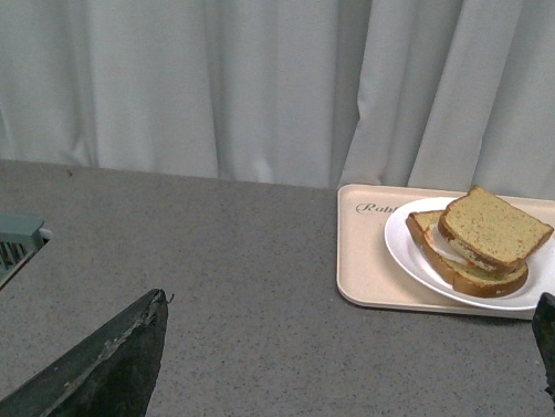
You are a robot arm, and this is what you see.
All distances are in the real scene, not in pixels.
The straight-line distance between the spot at pixel (188,326) and the spot at pixel (150,385) is 37.7 centimetres.
The nearer to the camera, of the spot at pixel (388,51) and the spot at pixel (150,385), is the spot at pixel (150,385).
Relative to the camera, the spot at pixel (100,318) sits at a depth of 46.3 centimetres.
The depth of the spot at pixel (9,209) is 64.0 centimetres.
The spot at pixel (188,326) has a depth from the camera of 45.2 centimetres.
